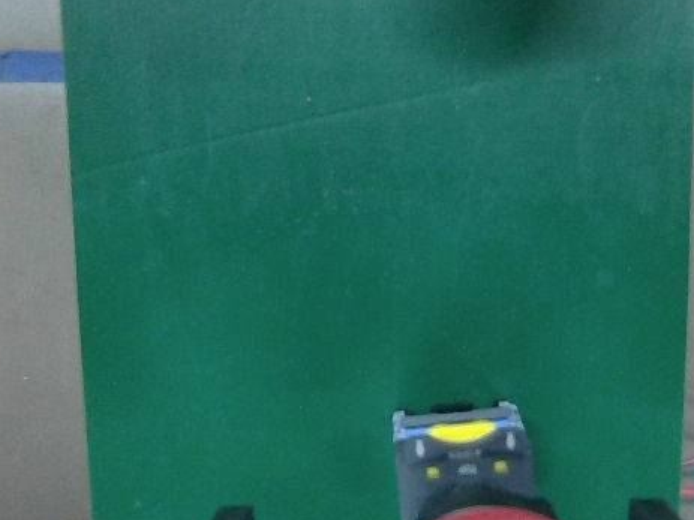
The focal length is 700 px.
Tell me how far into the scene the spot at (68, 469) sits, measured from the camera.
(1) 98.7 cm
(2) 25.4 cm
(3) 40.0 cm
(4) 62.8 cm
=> 2
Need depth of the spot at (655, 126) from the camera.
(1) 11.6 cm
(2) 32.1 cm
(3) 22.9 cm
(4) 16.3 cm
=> 4
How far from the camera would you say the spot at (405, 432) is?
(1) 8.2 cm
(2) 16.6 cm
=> 2
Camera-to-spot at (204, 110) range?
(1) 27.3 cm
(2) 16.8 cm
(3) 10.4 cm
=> 2
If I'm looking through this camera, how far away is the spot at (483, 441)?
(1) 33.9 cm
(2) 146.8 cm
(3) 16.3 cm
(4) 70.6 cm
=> 3
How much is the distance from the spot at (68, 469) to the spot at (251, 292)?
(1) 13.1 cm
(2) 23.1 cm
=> 1
